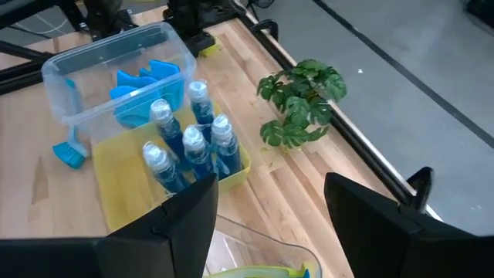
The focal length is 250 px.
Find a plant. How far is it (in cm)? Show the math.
Location: (314, 85)
Endpoints: (285, 71), (316, 140)
Apparent size = sqrt((316 - 285)**2 + (140 - 71)**2) = 76 px
Actual size ~ 15.3 cm
Distance from the camera = focal length * actual size / apparent size = 250 * 15.3 / 76 = 50.3 cm
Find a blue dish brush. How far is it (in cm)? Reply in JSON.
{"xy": [71, 151], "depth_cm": 50.7}
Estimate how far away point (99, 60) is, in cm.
53.3
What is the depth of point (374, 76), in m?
1.81
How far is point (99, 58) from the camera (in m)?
0.53
